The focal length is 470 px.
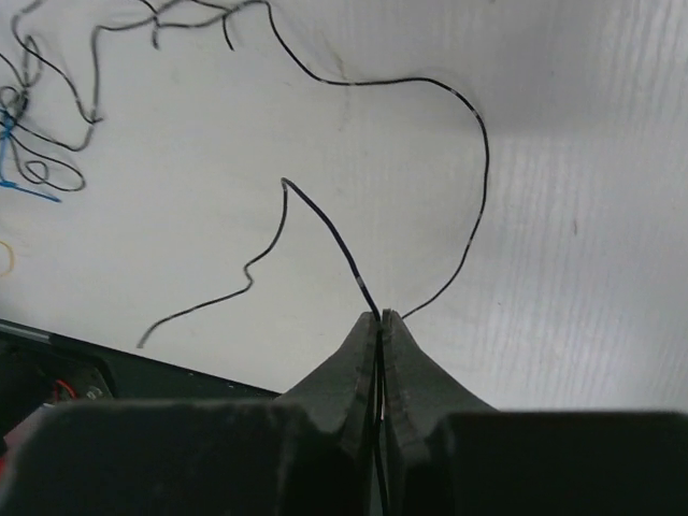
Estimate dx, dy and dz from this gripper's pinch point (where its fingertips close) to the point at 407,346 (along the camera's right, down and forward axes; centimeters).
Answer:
(0.3, 0.1, -4.2)

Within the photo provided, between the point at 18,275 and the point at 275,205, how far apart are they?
295mm

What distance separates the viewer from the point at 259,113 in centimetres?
24.5

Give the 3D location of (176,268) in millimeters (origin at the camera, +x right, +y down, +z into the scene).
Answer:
(-116, 7, 337)

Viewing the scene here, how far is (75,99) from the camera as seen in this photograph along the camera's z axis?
29.0cm

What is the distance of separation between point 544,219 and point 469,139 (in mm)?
52

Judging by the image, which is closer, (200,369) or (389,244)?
(389,244)

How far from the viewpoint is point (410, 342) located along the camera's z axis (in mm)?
111

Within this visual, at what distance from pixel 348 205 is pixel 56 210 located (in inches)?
9.31

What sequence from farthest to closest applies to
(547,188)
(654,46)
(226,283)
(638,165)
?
(226,283), (547,188), (638,165), (654,46)

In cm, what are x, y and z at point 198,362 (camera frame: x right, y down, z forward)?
(-11.8, 8.6, 39.1)

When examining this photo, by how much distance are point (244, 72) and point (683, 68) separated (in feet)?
0.627

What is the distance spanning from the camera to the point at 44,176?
34.2cm

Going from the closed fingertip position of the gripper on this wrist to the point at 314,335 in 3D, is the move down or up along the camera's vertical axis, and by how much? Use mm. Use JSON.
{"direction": "down", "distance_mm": 34}

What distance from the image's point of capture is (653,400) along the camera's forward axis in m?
0.237

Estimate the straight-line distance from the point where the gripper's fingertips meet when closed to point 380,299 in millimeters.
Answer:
129

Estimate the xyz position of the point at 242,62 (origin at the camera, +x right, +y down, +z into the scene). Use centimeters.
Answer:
(-4.9, -9.6, 23.4)

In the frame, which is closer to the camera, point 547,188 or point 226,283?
point 547,188

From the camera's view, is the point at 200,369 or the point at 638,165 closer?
the point at 638,165

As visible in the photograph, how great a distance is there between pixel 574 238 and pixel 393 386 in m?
0.164

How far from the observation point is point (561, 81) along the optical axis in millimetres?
180

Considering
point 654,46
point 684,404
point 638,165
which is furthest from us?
point 684,404

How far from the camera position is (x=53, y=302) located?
0.430m

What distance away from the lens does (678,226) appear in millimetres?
188

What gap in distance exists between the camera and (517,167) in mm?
204

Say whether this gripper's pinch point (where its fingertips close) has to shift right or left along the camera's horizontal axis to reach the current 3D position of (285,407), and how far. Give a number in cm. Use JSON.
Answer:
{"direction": "left", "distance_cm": 1.6}

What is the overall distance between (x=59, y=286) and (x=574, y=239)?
40.3cm
